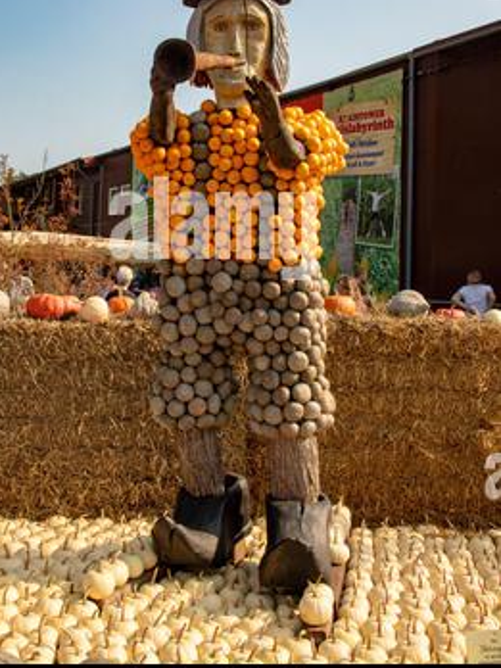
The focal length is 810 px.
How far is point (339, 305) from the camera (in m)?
3.943
